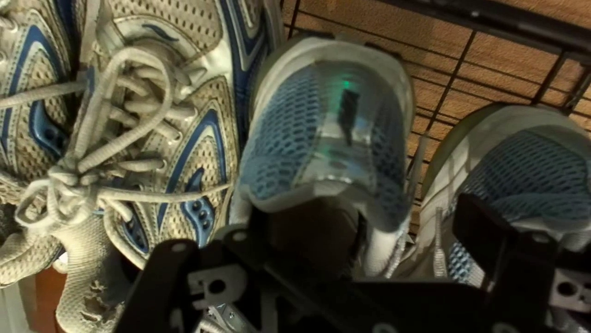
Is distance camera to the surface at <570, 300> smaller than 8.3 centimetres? No.
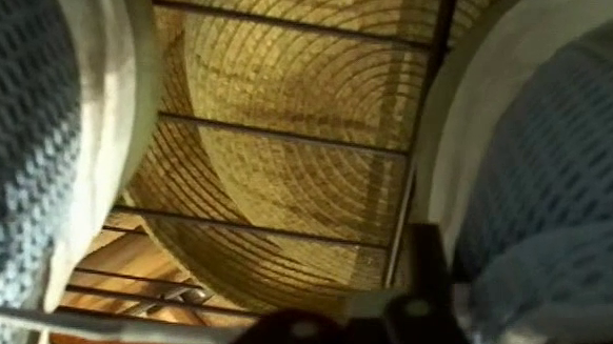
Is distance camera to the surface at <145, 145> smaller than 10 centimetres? No.
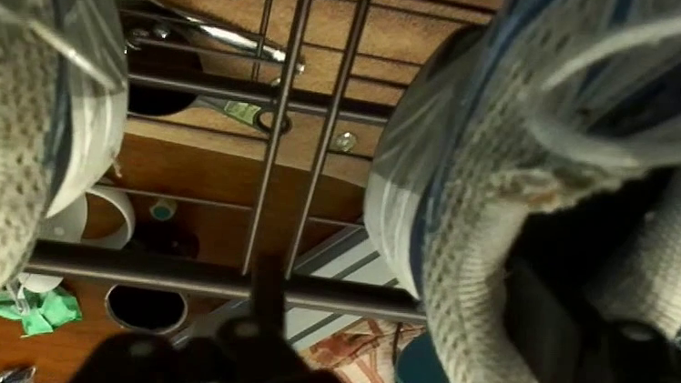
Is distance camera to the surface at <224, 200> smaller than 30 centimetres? No.
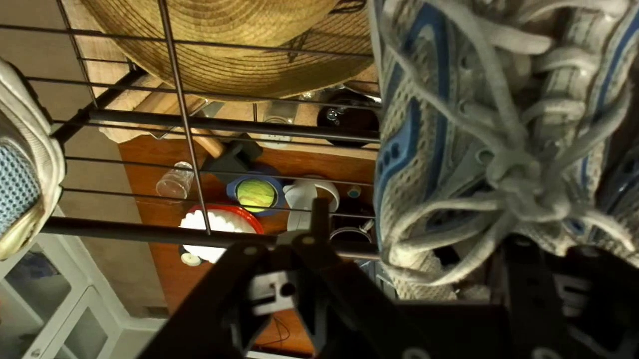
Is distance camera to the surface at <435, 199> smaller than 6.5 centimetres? No.
